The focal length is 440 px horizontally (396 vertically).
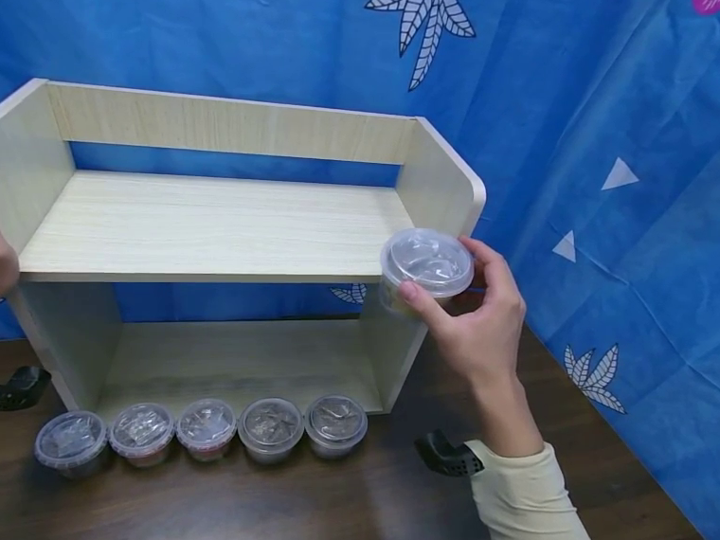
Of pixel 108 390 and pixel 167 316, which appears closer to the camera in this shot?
pixel 108 390

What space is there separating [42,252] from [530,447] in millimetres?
443

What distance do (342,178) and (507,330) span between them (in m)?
0.361

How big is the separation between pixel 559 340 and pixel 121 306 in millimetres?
741

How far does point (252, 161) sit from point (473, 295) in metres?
0.334

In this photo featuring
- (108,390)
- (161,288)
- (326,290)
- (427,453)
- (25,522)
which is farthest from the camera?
(326,290)

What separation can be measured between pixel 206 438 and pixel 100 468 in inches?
5.25

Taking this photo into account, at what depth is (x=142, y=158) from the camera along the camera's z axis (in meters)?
0.502

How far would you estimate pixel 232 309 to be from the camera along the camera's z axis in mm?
713

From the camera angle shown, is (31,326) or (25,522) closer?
(31,326)

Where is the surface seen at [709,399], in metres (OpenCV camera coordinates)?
(0.438, 0.180, 0.550)

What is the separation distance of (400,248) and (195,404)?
34.4 cm

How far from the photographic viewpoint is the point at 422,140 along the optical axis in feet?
1.654

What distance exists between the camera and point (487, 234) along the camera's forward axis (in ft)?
2.466

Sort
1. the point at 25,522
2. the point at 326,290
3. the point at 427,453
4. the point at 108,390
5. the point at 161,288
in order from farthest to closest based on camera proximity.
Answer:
the point at 326,290, the point at 161,288, the point at 108,390, the point at 25,522, the point at 427,453

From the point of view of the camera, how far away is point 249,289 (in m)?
0.707

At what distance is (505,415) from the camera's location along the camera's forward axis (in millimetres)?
340

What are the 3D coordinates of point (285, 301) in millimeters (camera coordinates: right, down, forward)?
(-126, 60, 731)

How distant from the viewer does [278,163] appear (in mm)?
572

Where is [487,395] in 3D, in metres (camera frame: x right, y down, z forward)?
(0.101, 0.110, 0.341)

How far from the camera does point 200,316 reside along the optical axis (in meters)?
0.702

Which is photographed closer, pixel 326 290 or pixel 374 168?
pixel 374 168

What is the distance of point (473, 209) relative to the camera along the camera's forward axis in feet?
1.296
